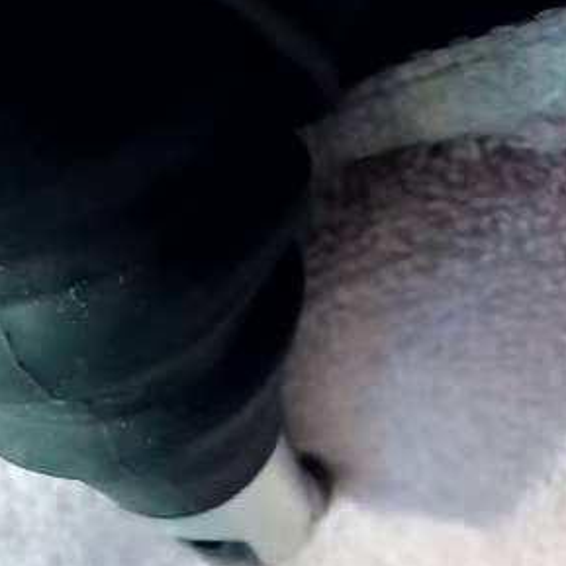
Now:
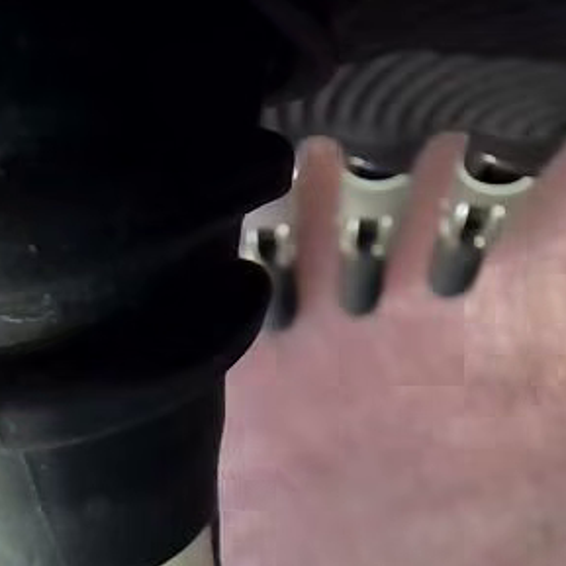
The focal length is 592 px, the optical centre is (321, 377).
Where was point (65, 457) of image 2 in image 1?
on the gripper
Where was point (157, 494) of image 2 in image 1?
on the gripper
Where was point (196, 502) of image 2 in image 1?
on the gripper
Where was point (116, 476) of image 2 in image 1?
on the gripper
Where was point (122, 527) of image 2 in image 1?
on the gripper
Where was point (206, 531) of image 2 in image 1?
on the gripper
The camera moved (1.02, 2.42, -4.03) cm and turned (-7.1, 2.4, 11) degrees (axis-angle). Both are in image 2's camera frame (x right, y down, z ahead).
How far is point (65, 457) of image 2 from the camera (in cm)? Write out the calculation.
Match in image 1: it moves with the camera, so can't triangulate
Depth by eye ≈ 5.9 cm
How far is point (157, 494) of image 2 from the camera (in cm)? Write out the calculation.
Match in image 1: it moves with the camera, so can't triangulate
Depth by eye ≈ 6.7 cm
